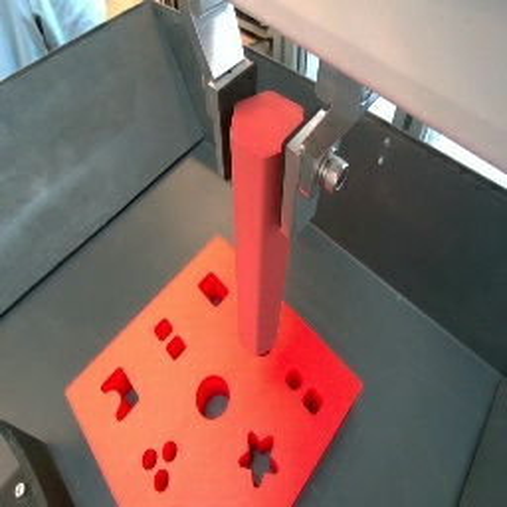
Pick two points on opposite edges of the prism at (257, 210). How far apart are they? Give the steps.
Real span ≈ 14.3 cm
Opposite edges: (243, 341), (270, 91)
Apparent span = √((270 − 243)² + (341 − 91)²) = 251 px
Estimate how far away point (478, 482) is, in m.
0.305
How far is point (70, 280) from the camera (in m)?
0.462
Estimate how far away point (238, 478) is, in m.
0.288
